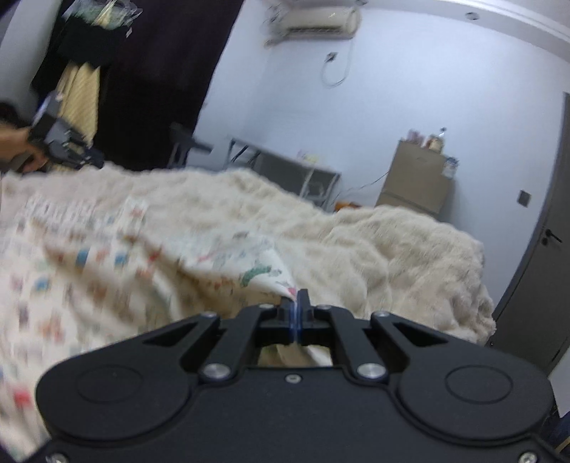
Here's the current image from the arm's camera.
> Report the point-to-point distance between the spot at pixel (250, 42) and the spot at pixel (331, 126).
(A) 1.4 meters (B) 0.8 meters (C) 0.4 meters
(A) 1.4 meters
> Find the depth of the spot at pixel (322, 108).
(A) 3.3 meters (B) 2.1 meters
(B) 2.1 meters
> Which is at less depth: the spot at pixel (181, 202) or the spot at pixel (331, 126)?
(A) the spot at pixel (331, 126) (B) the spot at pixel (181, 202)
(B) the spot at pixel (181, 202)
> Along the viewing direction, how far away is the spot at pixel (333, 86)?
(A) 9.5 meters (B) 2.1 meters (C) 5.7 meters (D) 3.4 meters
(B) 2.1 meters
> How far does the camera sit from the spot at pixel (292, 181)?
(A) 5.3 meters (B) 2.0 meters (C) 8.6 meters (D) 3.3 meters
(B) 2.0 meters
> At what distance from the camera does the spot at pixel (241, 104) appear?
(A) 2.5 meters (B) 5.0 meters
(A) 2.5 meters
